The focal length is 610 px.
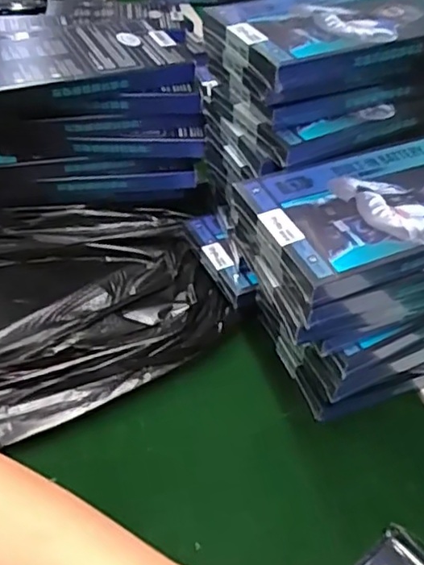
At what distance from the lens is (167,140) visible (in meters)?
0.468

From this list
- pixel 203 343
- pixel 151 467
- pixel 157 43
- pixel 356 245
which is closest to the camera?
pixel 356 245

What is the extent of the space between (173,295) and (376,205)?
7.30 inches

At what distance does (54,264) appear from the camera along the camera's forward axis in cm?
49.4

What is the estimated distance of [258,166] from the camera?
39.1cm

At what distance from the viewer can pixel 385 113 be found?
1.304ft

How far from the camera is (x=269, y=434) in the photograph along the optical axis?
1.297ft

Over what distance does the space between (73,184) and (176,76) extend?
119 millimetres

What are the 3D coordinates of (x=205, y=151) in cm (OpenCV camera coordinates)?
(-0.5, -10.2, 46.6)

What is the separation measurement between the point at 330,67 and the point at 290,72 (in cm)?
2.9

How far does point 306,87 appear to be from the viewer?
1.183ft

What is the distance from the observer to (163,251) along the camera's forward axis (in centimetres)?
50.4

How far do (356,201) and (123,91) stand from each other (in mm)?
197

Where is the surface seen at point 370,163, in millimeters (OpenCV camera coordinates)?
(101, -76, 377)

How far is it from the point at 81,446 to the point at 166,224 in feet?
0.659

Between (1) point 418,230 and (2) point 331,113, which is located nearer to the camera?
(1) point 418,230

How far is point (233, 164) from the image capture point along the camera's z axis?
427 mm

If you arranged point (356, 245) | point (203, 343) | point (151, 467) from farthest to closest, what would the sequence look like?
point (203, 343), point (151, 467), point (356, 245)

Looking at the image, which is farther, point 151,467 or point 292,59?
point 151,467

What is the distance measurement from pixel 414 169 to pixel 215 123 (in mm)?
146

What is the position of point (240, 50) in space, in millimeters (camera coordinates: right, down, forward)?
(18, -143, 366)

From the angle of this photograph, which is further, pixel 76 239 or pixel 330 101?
pixel 76 239

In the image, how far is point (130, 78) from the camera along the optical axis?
1.421 feet
